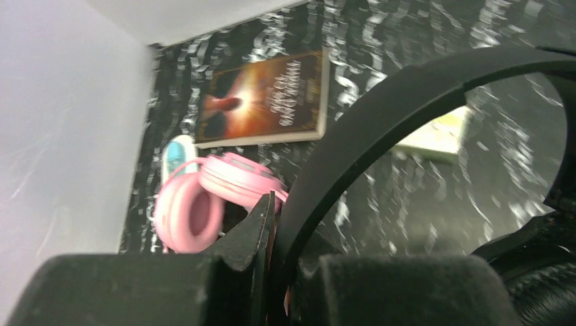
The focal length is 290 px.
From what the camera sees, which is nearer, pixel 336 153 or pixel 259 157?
pixel 336 153

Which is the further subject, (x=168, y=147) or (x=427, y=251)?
(x=168, y=147)

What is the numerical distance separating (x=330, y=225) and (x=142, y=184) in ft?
1.138

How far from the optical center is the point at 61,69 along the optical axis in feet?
1.600

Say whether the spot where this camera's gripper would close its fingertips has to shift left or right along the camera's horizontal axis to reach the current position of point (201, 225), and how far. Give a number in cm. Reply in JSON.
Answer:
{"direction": "left", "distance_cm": 10.5}

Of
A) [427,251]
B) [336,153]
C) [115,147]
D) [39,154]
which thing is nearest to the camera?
[336,153]

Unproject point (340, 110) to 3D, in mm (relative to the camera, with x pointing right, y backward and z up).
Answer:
(79, -400, 76)

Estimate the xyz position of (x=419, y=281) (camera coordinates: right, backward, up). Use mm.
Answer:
(15, -32, -13)

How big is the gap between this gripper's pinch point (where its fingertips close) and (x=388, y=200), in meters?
0.228

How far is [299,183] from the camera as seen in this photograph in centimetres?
8.8

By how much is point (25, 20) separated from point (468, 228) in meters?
0.669

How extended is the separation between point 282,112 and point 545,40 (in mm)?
314

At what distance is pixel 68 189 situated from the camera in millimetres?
485

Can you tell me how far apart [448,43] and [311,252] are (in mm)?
392

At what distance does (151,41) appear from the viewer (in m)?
0.639

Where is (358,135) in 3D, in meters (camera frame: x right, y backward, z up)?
(0.019, -0.074, 0.008)

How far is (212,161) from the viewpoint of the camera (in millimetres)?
337

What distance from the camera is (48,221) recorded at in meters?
0.456

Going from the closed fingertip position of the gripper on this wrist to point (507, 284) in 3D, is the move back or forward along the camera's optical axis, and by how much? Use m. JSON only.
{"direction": "back", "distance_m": 0.041}

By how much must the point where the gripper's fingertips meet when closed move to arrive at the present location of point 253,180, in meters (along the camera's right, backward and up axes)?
(-0.030, -0.175, 0.001)

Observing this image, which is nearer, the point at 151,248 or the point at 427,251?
the point at 427,251

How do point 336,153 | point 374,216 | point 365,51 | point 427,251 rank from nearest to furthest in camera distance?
point 336,153, point 427,251, point 374,216, point 365,51

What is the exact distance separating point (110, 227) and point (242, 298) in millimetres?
569

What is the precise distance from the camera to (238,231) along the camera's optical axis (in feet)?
0.320

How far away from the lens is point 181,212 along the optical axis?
34.2 cm

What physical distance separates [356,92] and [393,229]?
0.610 ft

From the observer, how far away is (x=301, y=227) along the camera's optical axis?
7.7 cm
